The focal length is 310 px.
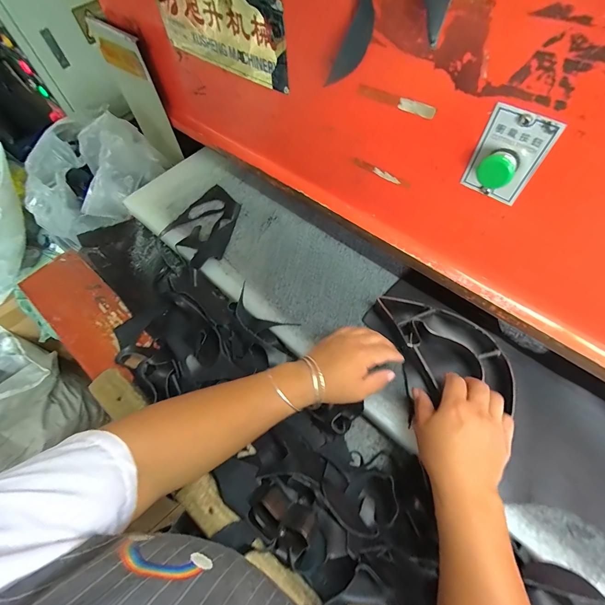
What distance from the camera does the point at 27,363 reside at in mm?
1136

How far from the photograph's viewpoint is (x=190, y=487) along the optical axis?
1.233 ft

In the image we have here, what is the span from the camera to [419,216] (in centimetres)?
43.3

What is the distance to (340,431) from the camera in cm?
42.3

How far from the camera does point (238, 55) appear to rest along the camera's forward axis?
460mm

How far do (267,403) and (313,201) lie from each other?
0.34 m

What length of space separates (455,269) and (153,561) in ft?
1.48

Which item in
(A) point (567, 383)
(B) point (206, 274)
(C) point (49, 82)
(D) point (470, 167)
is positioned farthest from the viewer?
(C) point (49, 82)

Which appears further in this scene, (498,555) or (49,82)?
(49,82)

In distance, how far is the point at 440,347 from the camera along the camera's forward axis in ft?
1.53

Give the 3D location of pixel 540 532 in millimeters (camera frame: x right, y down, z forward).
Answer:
(270, 261, 357)

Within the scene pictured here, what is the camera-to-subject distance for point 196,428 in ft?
1.08

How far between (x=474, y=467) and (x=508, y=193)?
280 mm

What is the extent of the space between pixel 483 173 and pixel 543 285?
0.17 meters

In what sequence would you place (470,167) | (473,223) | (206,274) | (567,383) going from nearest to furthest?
(470,167) < (473,223) < (567,383) < (206,274)

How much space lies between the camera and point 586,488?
1.230ft

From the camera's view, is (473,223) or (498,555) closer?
(498,555)

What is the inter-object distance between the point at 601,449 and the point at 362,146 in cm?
49.4

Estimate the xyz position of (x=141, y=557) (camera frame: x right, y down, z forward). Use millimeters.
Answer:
(-106, 168, 207)

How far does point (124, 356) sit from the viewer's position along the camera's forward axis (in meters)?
0.48

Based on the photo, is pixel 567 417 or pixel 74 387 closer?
pixel 567 417

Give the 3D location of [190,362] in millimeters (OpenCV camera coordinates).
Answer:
(-168, 90, 472)

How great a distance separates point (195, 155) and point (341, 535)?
724mm
